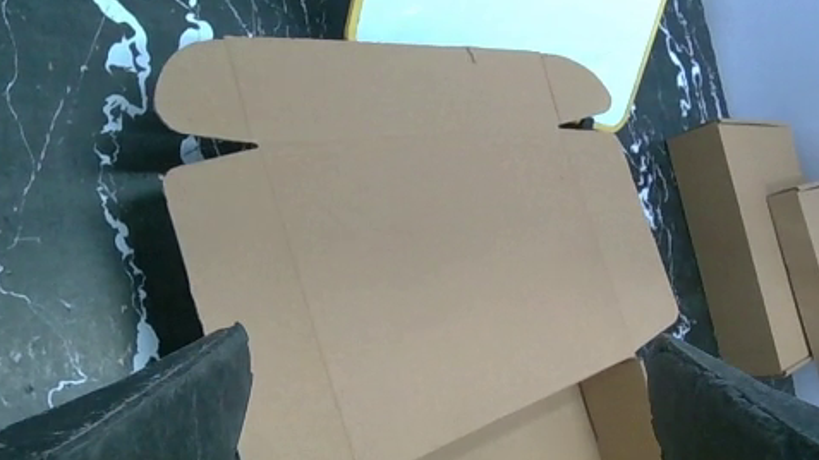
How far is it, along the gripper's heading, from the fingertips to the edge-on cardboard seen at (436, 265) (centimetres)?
17.5
